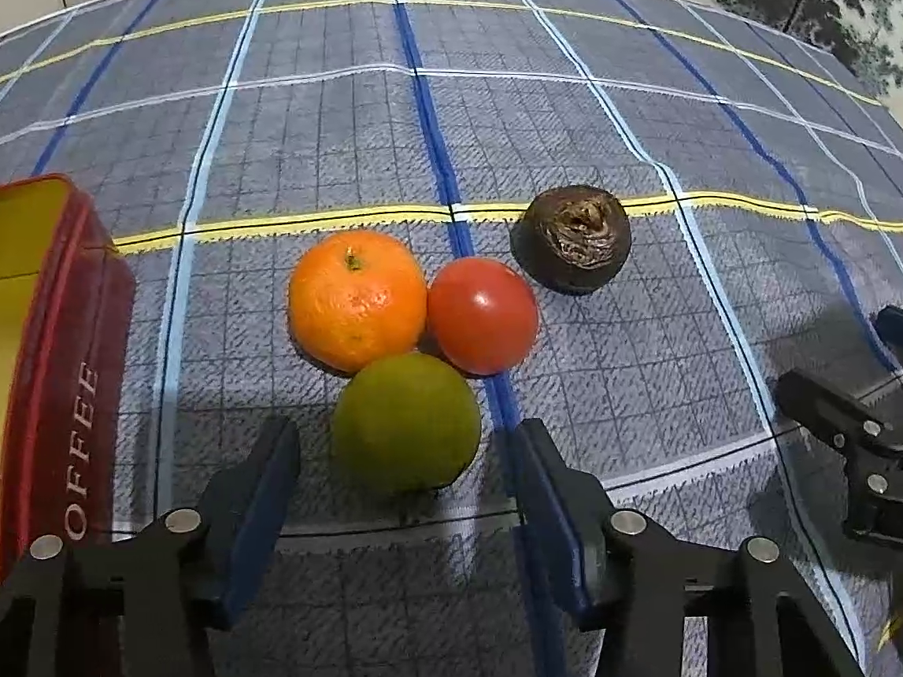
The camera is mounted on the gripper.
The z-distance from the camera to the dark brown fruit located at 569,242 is 15.1 cm.
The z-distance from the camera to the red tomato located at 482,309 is 12.5 cm.
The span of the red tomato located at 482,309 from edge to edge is 3.1 cm.
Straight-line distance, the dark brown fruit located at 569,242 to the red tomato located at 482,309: 4.8 cm.
